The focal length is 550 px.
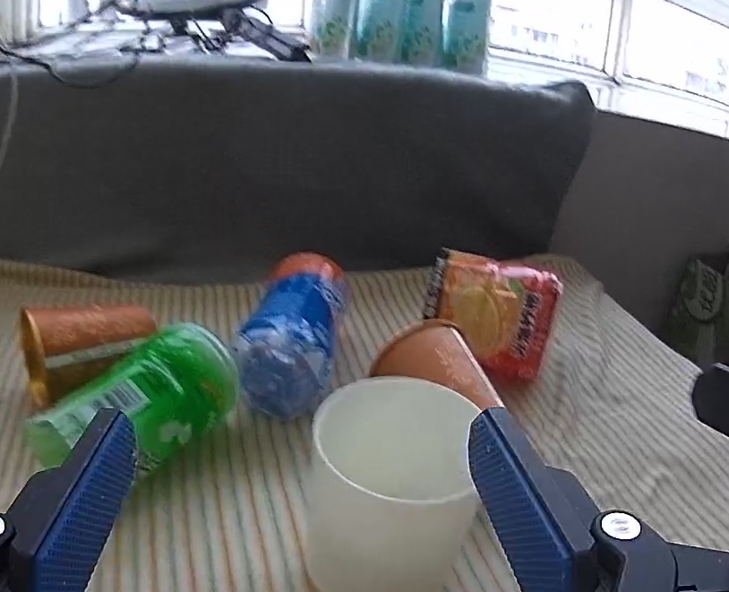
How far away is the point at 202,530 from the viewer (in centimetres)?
26.2

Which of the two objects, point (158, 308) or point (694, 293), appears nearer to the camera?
point (158, 308)

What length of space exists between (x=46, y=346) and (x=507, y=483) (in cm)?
28.3

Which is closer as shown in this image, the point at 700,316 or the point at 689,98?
the point at 700,316

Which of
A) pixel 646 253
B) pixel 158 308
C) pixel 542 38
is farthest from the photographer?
pixel 542 38

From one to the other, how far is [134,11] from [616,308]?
699 millimetres

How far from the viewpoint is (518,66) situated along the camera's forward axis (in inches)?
51.09

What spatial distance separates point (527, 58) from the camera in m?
1.339

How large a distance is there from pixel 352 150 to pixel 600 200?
0.335m

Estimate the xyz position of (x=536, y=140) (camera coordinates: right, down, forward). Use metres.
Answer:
(0.197, -0.172, 0.584)

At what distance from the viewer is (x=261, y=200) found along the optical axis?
52.8cm

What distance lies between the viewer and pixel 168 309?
0.446 metres

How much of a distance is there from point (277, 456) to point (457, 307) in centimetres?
16.4

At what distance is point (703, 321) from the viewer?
725 mm

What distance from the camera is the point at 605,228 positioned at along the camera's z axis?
67.6cm

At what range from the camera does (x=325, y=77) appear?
1.627 ft

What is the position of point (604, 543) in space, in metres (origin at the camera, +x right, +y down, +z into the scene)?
(0.038, 0.038, 0.074)
